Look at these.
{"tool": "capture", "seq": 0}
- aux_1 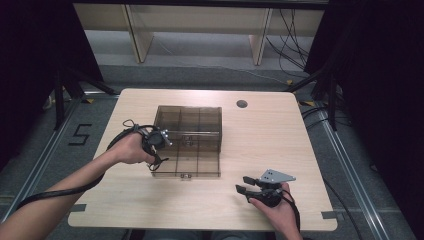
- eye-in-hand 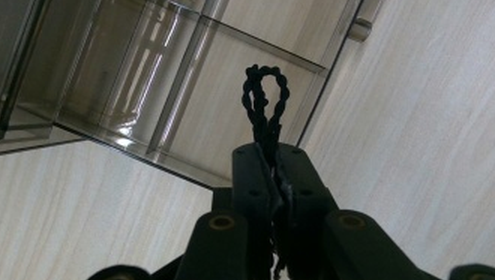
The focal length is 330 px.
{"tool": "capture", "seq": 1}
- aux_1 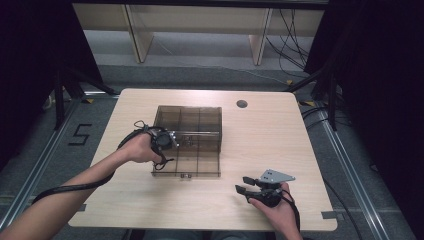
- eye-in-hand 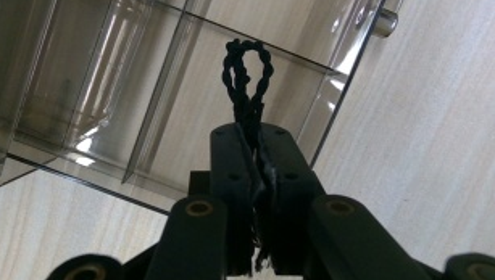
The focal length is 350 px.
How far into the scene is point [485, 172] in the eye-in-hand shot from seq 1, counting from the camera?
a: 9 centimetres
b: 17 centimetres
b
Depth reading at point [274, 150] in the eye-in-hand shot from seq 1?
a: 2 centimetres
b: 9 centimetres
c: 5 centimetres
b
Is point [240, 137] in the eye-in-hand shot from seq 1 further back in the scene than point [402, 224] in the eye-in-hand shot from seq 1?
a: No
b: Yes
a
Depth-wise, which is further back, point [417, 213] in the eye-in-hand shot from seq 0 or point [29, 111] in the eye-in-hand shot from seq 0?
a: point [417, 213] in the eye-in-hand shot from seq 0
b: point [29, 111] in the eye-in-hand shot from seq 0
a
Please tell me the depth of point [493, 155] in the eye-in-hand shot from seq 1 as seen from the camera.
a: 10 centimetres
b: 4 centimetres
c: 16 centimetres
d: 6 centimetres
c
